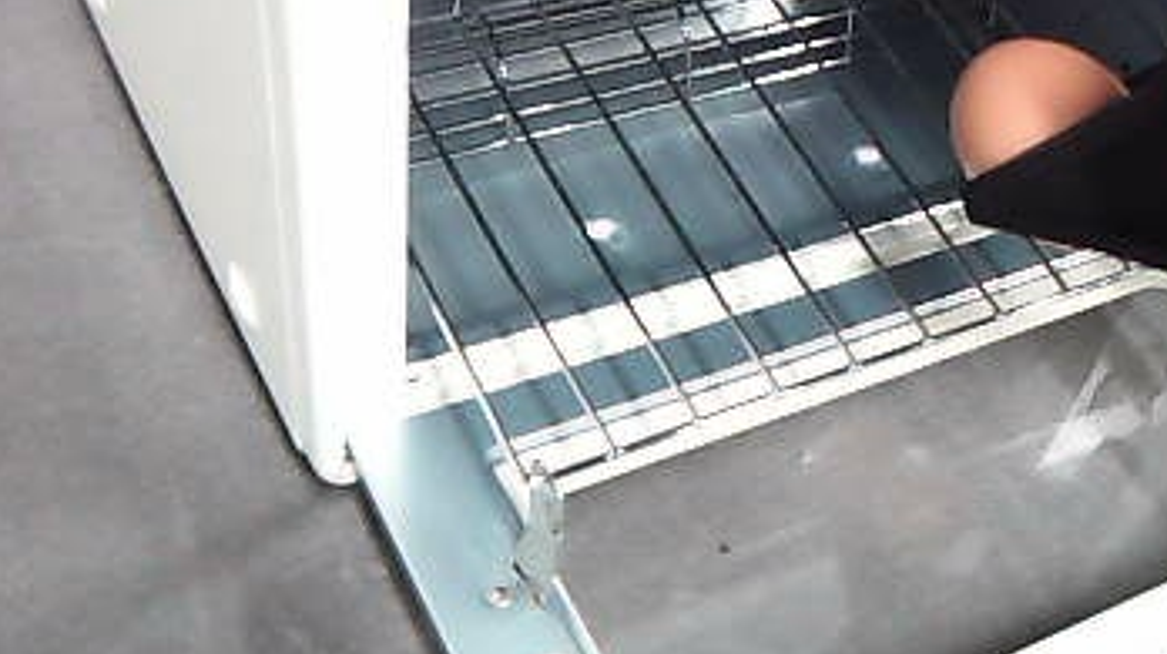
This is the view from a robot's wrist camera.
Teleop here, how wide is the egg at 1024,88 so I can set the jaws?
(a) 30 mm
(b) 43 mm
(b) 43 mm
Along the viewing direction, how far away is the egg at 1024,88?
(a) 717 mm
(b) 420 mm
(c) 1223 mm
(b) 420 mm
